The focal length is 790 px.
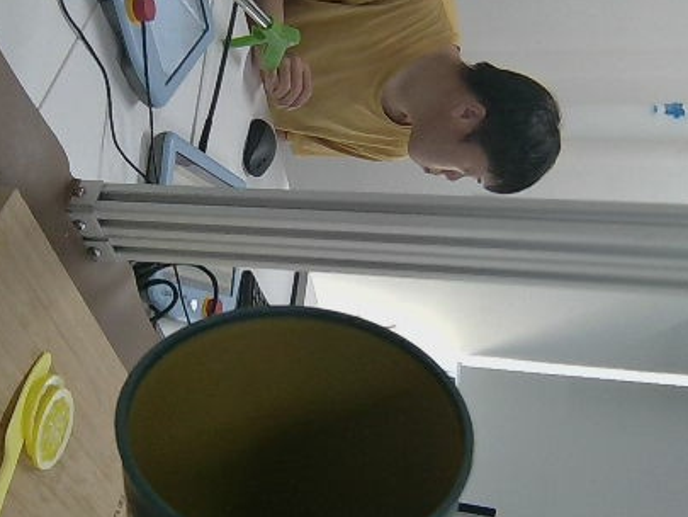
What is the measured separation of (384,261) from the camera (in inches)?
22.56

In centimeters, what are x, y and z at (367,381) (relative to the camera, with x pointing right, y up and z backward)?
(0.6, -2.9, -18.9)

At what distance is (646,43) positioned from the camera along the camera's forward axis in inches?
103.82

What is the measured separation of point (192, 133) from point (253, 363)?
964mm

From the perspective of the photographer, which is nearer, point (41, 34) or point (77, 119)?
point (41, 34)

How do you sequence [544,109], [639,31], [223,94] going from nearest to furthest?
[223,94] < [544,109] < [639,31]

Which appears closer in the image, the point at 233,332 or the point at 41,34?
the point at 233,332

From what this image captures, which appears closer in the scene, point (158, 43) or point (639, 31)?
point (158, 43)

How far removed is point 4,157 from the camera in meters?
0.52

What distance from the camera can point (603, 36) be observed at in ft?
8.67

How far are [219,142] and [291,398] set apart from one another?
1067 mm

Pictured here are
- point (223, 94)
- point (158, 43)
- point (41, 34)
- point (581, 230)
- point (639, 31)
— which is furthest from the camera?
point (639, 31)

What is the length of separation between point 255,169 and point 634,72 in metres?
1.81

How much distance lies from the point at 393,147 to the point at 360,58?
0.734ft

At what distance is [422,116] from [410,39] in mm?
142

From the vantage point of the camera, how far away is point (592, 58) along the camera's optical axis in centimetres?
271.0

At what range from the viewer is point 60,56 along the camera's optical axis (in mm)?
776

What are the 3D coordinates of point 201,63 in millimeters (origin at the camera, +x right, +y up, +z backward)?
(-206, 281, -1138)

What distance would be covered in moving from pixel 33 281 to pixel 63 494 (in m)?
0.17

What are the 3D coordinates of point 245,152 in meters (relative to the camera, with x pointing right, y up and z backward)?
(-0.167, 0.180, -1.337)

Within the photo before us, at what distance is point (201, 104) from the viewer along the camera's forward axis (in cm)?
113.7

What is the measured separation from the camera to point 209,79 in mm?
1163

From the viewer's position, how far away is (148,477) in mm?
180
